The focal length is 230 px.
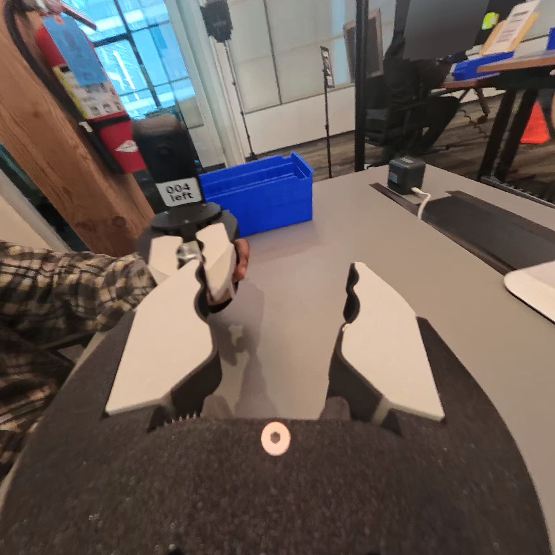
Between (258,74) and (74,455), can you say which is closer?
(74,455)

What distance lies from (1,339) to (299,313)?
0.412m

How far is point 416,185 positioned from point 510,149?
82.91 inches

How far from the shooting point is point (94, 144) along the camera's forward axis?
1.980 ft

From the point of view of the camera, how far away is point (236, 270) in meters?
0.231

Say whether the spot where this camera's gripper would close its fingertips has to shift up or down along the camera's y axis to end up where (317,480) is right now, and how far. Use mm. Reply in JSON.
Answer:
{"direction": "down", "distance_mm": 47}

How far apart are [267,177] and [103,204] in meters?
0.482

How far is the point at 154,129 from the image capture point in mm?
197

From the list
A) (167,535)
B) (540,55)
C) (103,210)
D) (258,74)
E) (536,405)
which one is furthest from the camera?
(258,74)

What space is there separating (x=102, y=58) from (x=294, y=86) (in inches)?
118.96

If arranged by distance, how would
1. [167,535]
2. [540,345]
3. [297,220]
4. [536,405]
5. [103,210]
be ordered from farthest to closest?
[103,210] → [297,220] → [540,345] → [536,405] → [167,535]

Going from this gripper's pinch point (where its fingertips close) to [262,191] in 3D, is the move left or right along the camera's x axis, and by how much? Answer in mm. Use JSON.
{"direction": "left", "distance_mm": 29}

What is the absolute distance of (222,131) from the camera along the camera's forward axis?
418.6cm

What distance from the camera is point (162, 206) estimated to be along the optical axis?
2209 mm

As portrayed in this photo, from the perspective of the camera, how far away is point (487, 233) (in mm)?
361

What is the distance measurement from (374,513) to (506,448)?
36 mm

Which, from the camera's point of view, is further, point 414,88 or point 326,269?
point 414,88

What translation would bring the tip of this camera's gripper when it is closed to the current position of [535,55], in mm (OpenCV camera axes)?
(1541, -1316, 1245)

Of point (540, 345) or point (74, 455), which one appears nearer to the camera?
point (74, 455)

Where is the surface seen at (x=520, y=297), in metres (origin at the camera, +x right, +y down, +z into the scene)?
(0.271, 0.022, 0.260)

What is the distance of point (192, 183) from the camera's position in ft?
0.804

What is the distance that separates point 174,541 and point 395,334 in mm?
75

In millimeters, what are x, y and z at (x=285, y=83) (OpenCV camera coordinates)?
(142, -3448, 4148)

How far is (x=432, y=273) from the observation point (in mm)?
320

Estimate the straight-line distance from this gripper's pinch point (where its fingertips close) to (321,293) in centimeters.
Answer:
20.2

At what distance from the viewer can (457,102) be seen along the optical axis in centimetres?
198.3

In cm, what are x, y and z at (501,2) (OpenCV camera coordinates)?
(278.6, -341.0, 289.0)
